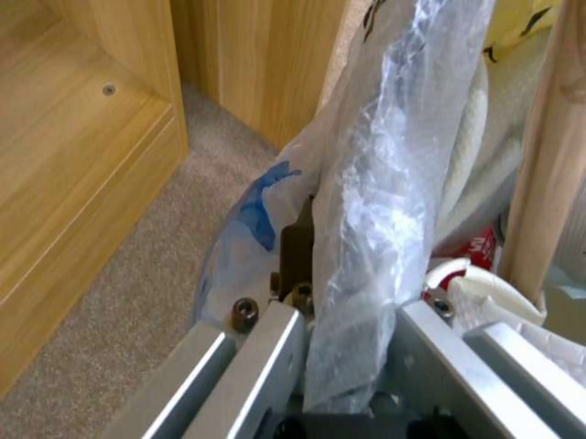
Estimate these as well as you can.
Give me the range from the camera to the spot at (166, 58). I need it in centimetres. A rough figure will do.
34 cm
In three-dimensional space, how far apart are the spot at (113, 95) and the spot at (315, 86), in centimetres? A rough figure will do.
25 cm
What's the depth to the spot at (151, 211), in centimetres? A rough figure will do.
41 cm
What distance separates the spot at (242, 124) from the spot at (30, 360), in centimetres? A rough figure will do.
35 cm
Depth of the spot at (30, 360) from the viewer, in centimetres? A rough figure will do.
32 cm
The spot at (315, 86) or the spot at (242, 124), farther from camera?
the spot at (242, 124)
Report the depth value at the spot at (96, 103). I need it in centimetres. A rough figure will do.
35 cm
